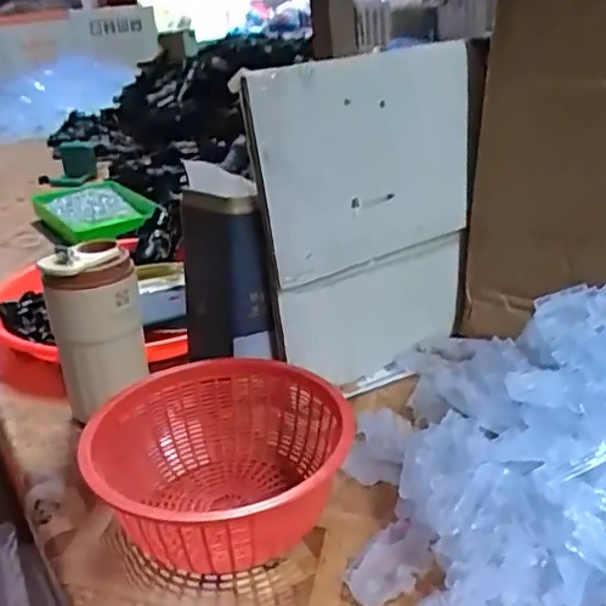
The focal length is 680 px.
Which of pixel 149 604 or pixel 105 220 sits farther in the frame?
pixel 105 220

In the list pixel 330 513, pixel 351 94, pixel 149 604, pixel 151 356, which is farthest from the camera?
pixel 151 356

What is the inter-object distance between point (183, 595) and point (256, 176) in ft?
0.998

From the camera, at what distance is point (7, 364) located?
2.468 ft

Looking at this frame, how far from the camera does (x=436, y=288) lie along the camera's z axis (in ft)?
2.175

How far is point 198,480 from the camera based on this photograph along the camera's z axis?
542 millimetres

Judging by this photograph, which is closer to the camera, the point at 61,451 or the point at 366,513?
the point at 366,513

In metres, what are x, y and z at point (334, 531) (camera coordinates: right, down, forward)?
(0.022, 0.161, 0.477)

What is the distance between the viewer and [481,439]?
47.9 centimetres

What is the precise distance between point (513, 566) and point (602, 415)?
136 mm

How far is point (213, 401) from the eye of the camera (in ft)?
1.838

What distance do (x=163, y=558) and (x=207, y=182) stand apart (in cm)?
29.5

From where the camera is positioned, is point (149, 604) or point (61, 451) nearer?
point (149, 604)

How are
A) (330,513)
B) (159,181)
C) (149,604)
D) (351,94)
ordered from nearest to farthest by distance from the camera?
(149,604) < (330,513) < (351,94) < (159,181)

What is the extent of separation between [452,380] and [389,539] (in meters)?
0.170

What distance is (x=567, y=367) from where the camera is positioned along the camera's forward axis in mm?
510

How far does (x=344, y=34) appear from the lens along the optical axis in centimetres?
57.6

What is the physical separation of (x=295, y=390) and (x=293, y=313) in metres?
0.078

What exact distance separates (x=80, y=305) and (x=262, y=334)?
6.01 inches

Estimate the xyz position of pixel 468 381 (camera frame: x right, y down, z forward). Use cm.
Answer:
(13.8, 6.6, 56.5)

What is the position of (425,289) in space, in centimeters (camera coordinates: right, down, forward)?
(11.9, -1.3, 65.8)

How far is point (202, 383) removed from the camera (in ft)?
1.795

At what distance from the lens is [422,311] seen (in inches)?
26.16
